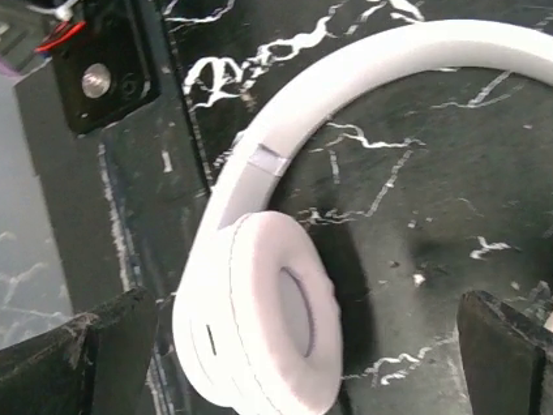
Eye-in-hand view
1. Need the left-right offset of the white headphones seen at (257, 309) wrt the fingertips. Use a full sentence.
Seen from the wrist camera, the white headphones seen at (257, 309) is offset from the fingertips by 2.1 centimeters to the left.
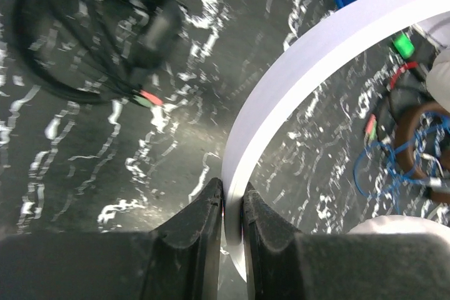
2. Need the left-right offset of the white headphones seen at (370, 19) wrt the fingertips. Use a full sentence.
Seen from the wrist camera, the white headphones seen at (370, 19) is offset from the fingertips by 4.5 centimeters to the right.
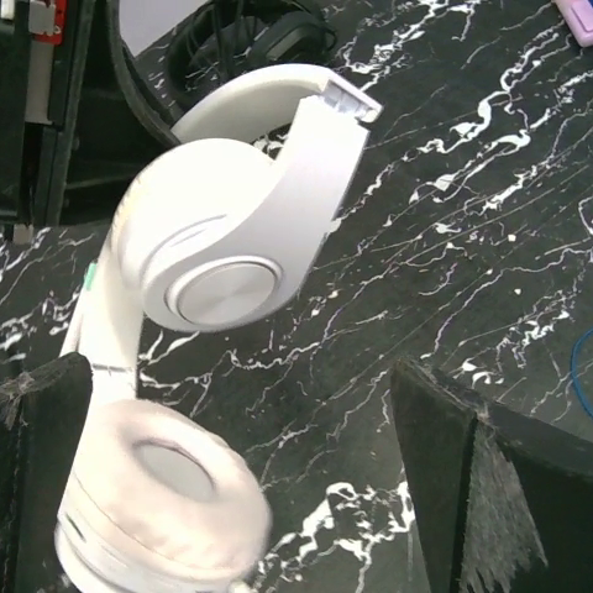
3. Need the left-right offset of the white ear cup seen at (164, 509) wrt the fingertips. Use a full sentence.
Seen from the wrist camera, the white ear cup seen at (164, 509) is offset from the fingertips by 2.6 centimeters to the left.
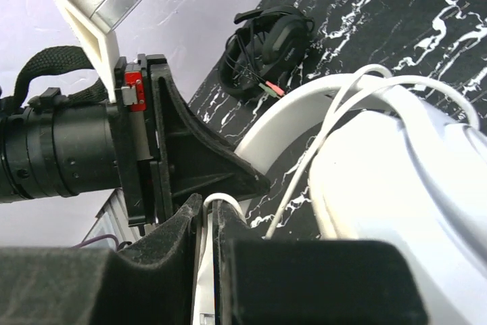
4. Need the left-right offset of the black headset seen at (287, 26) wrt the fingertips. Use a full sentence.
Seen from the wrist camera, the black headset seen at (287, 26) is offset from the fingertips by 11.4 centimeters to the right.
